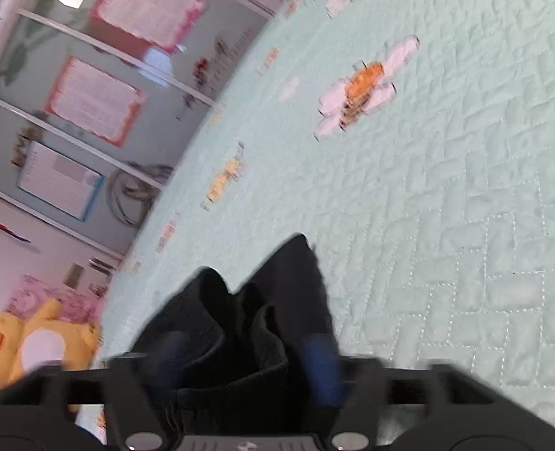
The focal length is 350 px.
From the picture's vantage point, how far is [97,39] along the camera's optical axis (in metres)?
1.753

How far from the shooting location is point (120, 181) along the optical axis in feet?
7.307

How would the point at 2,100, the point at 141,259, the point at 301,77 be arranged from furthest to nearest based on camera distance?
the point at 2,100, the point at 141,259, the point at 301,77

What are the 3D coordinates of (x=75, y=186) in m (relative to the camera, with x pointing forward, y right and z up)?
(2.165, -1.415, 0.306)

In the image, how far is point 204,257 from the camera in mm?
504

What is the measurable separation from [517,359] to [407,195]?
0.125 meters

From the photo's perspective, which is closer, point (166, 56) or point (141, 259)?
point (141, 259)

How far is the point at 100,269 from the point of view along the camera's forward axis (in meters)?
2.063

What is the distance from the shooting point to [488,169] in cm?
15.8

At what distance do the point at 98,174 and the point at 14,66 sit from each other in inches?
41.04

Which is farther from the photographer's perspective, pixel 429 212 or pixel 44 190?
pixel 44 190

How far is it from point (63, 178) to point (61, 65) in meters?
0.804

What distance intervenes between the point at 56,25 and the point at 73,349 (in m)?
1.959

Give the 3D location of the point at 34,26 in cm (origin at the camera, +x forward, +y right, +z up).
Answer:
(158.7, -153.4, 136.2)

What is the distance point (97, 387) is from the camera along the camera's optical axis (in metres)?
0.070

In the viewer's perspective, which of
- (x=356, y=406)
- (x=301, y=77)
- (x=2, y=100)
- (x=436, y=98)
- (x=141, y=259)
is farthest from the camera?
(x=2, y=100)

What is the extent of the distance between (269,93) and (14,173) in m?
2.320

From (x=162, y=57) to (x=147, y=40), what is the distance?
15.2 cm

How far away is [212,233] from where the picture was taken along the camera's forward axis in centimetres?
52.2

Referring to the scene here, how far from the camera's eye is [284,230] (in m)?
0.327

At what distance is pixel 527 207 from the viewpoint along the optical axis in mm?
129

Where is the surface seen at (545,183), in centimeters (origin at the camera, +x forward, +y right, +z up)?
(12.3, 12.3, 2.2)

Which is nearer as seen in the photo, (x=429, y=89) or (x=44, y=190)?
(x=429, y=89)
